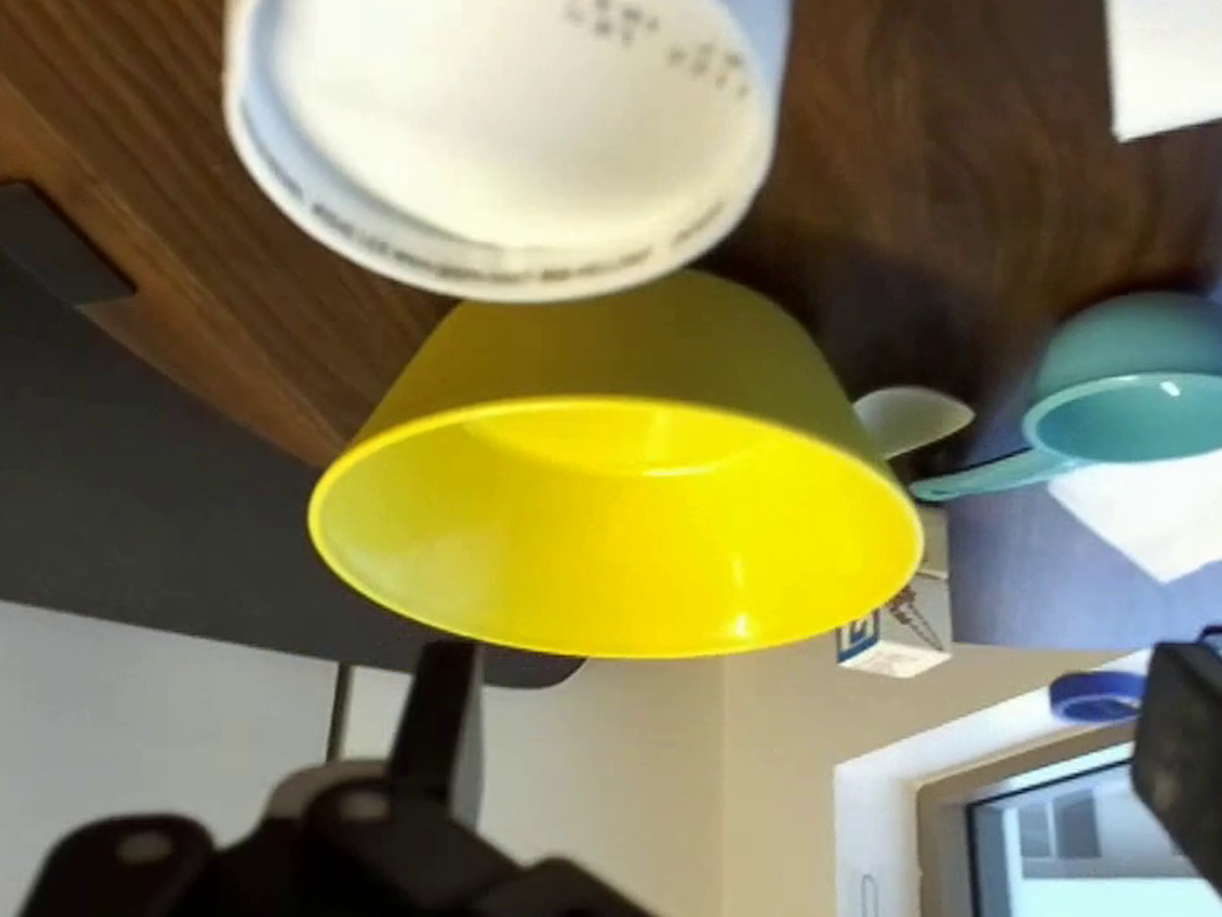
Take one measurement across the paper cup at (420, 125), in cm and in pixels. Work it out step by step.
Physical size ≈ 6.3 cm
Edges: (225, 125), (776, 125)
Apparent size = 776 - 225 = 551 px
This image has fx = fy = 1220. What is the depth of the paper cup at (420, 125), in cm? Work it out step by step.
Depth = focal length × physical size / apparent size = 1220 × 6.3 / 551 = 13.9 cm
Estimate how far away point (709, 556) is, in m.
0.43
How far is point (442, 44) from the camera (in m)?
0.14
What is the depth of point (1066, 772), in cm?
146.0
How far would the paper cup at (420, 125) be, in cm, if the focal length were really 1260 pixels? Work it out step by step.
Depth = focal length × physical size / apparent size = 1260 × 6.3 / 551 = 14.4 cm
